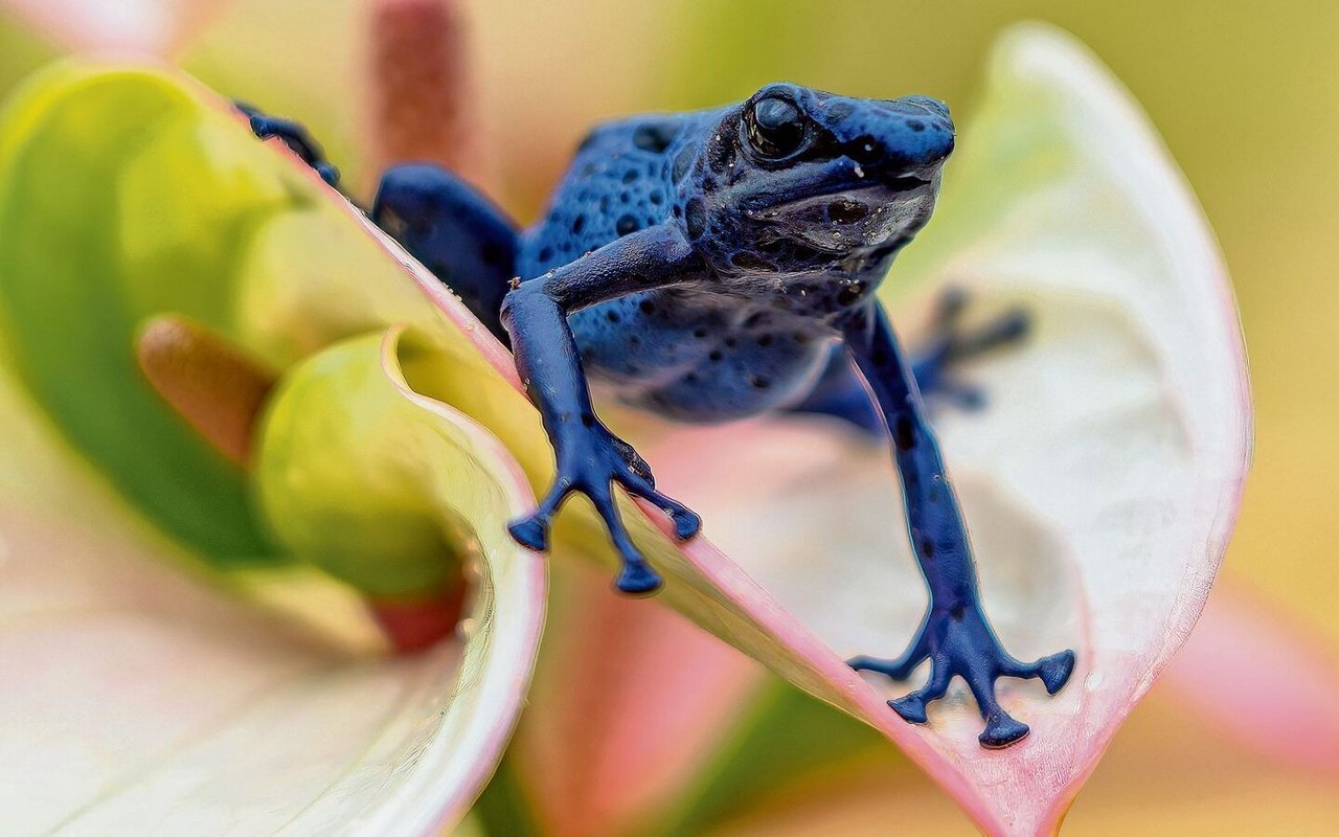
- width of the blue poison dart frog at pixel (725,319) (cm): 3
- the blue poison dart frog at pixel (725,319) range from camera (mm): 99
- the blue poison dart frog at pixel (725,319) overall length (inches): 2
